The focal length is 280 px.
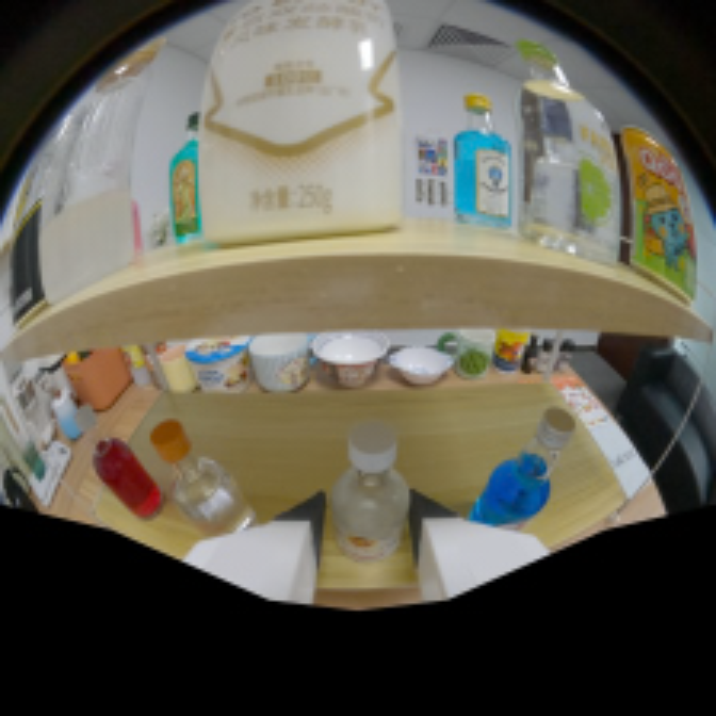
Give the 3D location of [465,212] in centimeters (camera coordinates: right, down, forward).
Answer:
(6.4, -8.9, 14.3)

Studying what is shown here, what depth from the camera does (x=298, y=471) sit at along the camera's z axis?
0.200 metres

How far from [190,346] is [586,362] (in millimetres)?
2863

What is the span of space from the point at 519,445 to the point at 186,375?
0.597m

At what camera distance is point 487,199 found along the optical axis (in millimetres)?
126

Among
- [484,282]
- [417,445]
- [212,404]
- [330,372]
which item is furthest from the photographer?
[330,372]

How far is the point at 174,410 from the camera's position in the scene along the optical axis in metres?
0.258

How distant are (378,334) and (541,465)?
483 mm

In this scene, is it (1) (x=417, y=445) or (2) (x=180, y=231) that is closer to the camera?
(2) (x=180, y=231)

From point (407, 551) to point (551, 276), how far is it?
0.555ft

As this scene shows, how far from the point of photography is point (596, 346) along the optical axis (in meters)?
2.128

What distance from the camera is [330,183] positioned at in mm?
42

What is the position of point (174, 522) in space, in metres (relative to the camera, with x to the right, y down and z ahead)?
(-0.136, 0.121, 0.145)

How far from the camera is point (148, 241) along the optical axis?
3.226 feet

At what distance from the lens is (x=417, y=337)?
1399 mm

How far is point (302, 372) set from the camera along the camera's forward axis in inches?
20.93

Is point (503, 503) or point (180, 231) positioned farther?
point (180, 231)

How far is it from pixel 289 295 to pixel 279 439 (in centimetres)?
21.7

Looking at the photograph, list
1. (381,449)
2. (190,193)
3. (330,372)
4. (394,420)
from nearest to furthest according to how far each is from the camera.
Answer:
(381,449) < (190,193) < (394,420) < (330,372)

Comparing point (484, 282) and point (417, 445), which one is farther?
point (417, 445)

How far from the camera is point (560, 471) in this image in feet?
0.573

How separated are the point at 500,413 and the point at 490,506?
143mm

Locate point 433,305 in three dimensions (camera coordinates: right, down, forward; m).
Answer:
(0.010, -0.007, 0.037)
